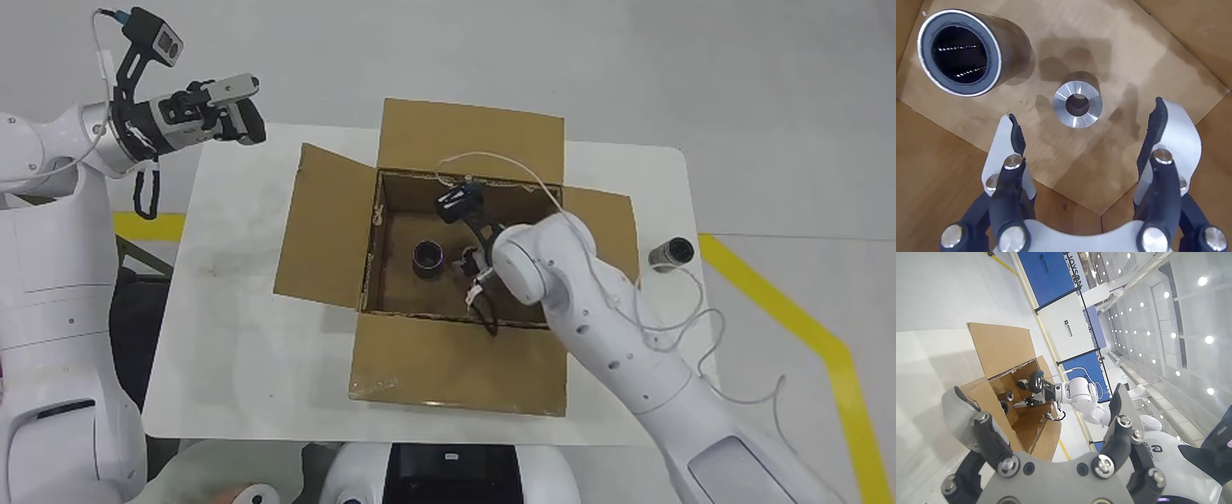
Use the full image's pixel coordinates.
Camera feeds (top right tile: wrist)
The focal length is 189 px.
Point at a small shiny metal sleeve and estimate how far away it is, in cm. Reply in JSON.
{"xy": [1078, 100], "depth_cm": 14.7}
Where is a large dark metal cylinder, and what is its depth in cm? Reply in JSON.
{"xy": [964, 53], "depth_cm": 13.3}
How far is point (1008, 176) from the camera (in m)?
0.08
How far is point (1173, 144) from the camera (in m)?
0.09
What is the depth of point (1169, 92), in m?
0.19
